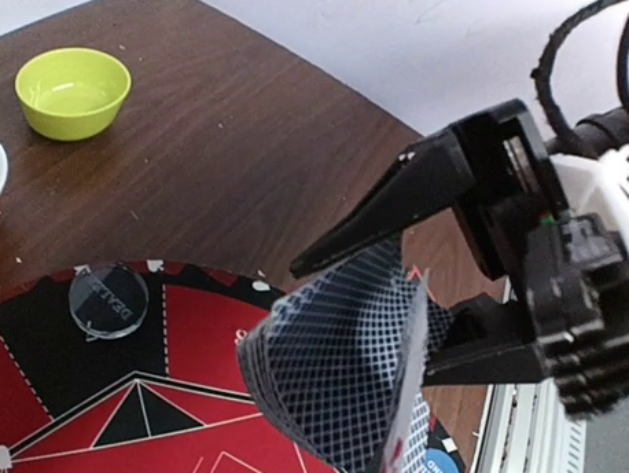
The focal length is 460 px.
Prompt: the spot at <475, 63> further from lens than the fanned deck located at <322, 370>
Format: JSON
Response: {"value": true}

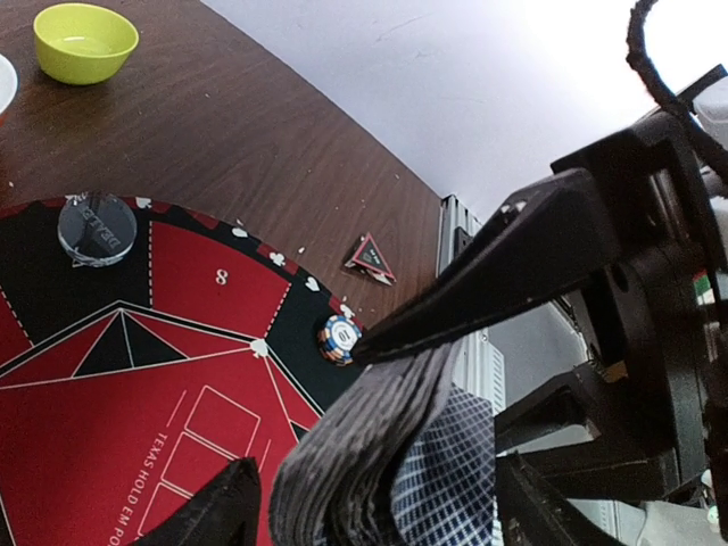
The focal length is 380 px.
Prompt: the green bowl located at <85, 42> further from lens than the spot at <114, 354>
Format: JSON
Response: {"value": true}

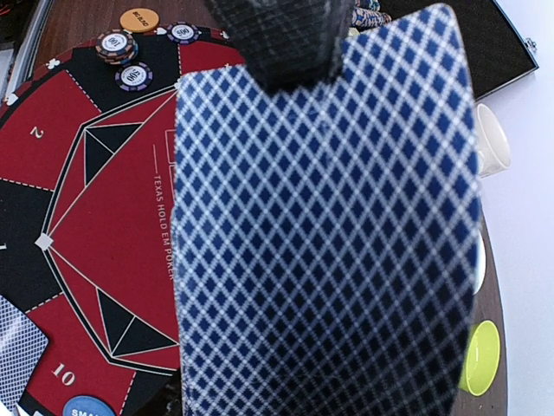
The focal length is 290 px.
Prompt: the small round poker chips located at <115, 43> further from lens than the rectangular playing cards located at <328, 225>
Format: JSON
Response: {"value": true}

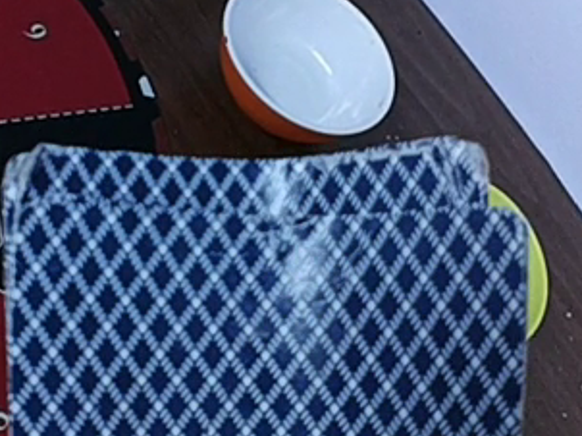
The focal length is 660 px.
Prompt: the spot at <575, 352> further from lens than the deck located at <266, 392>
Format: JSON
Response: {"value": true}

